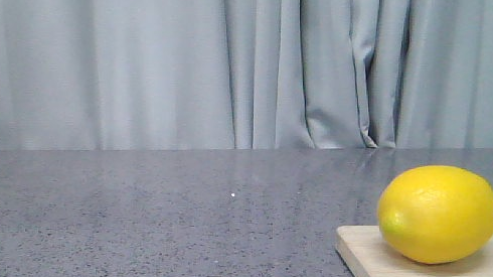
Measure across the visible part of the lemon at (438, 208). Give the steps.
Real size ≈ 6.7 cm
Opposite edges: (438, 165), (438, 264)
Size in the image = 264 - 165 = 99 px
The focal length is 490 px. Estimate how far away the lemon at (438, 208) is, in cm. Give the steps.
Distance from the camera = focal length × real size / size in the image = 490 × 6.7 / 99 = 33.2 cm
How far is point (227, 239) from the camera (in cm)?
42.6
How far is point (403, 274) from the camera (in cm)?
32.5
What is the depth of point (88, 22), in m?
0.69
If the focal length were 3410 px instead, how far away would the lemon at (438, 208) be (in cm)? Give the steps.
Distance from the camera = focal length × real size / size in the image = 3410 × 6.7 / 99 = 230.8 cm
